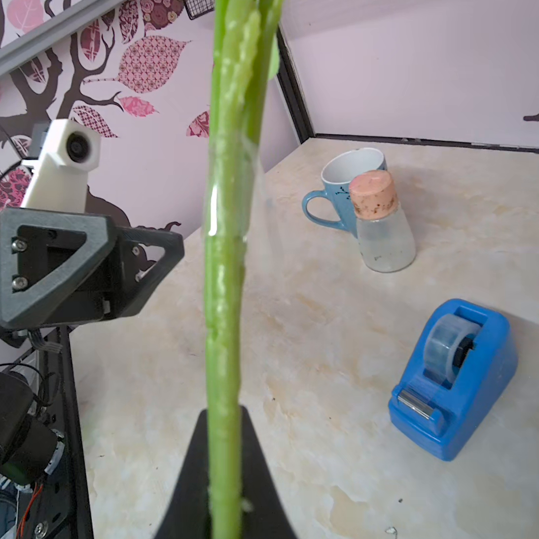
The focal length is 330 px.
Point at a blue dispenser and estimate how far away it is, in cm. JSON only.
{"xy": [455, 378], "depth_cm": 27.2}
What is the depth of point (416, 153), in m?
0.590
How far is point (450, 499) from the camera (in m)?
0.247
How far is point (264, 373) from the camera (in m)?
0.403
